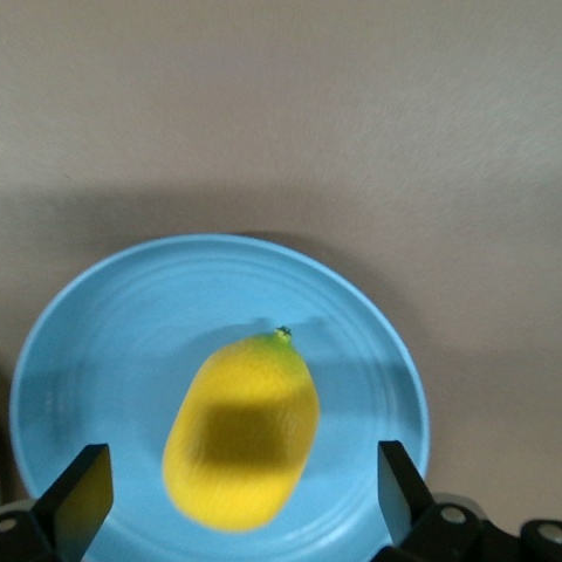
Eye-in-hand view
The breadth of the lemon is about 57 mm.
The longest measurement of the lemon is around 87 mm.
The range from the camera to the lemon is 176 mm.
